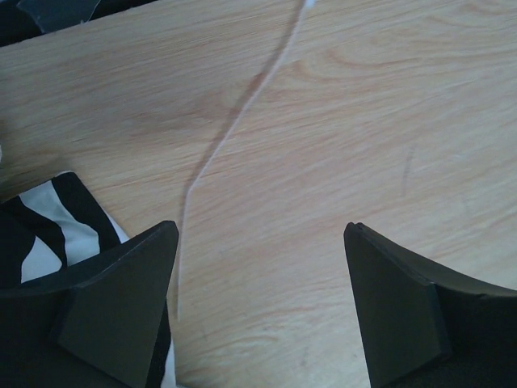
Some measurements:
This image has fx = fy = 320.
### The striped cloth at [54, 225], left or right of the fingertips, and how much? A rough figure will do.
12 cm to the left

